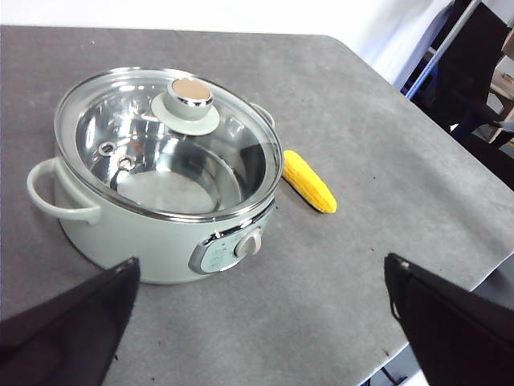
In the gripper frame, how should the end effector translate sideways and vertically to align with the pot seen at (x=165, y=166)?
13.8 centimeters left / 7.3 centimeters down
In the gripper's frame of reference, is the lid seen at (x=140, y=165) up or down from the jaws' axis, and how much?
6.6 centimeters down
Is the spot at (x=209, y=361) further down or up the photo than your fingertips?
Down
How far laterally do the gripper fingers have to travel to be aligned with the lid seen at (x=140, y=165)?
16.6 centimeters left
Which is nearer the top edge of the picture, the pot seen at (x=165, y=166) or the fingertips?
The pot seen at (x=165, y=166)
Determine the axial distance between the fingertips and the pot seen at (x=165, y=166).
Approx. 38.0 centimeters
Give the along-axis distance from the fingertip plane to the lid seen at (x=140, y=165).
Approx. 36.2 centimeters
